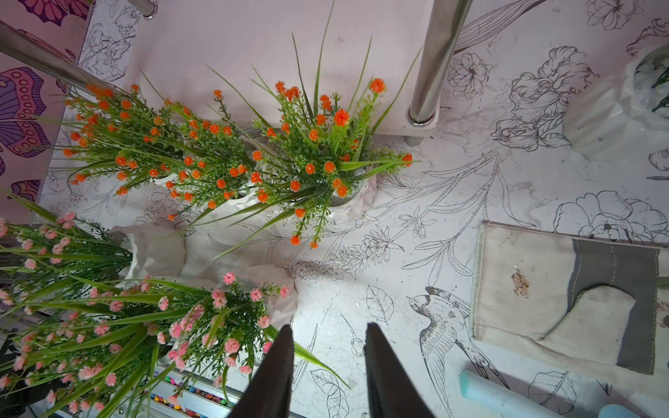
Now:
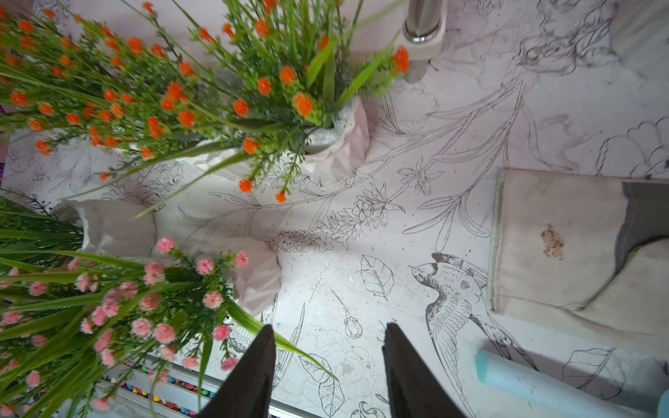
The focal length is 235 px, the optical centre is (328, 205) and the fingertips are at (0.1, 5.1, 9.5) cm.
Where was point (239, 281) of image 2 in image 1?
[269, 305]
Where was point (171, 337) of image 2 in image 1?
[237, 349]
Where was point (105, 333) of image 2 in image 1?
[181, 344]
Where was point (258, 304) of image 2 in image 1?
[281, 324]
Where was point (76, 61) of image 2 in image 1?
[162, 131]
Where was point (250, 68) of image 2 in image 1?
[300, 155]
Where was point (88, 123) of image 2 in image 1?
[165, 177]
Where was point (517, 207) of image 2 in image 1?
[493, 253]
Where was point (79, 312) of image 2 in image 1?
[143, 326]
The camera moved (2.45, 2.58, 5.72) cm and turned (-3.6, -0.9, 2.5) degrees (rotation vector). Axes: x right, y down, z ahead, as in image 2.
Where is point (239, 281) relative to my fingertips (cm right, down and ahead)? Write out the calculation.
Same point in image 1: (269, 305)
Lens distortion: small
With the camera's turn undone = (269, 305) rotated by (3.6, 0.9, -2.5) degrees = (278, 290)
Disparity in x = 278 − 239 = 39 px
Pixels from centre = 278 − 328 = -50 px
Depth = (focal length × move right − pixels from centre × move ahead) ÷ disparity = (235 × 2.45 − (-50) × 5.72) ÷ 39 = (575.75 − (-286)) ÷ 39 = 861.75 ÷ 39 = 22.1 cm
Right of the camera ≈ -8.3 cm
Down from the camera ≈ 6.7 cm
From the fingertips = (right, down, depth) − fingertips = (-8.3, 6.7, 22.1) − (0.1, 5.1, 9.5) = (-8.4, 1.6, 12.6) cm
If I closed now, would that point be between the fingertips? no
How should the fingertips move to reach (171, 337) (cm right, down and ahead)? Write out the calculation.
Same point in image 1: (237, 349)
Lens distortion: small
With the camera's turn undone = (237, 349) rotated by (3.6, 0.9, -2.5) degrees = (250, 332)
Disparity in x = 250 − 171 = 79 px
Pixels from centre = 250 − 328 = -78 px
Depth = (focal length × move right − pixels from centre × move ahead) ÷ disparity = (235 × 2.45 − (-78) × 5.72) ÷ 79 = (575.75 − (-446.16)) ÷ 79 = 1021.91 ÷ 79 = 12.9 cm
Right of the camera ≈ -8.6 cm
Down from the camera ≈ 6.8 cm
From the fingertips = (right, down, depth) − fingertips = (-8.6, 6.8, 12.9) − (0.1, 5.1, 9.5) = (-8.7, 1.7, 3.4) cm
If I closed now, would that point be between the fingertips? no
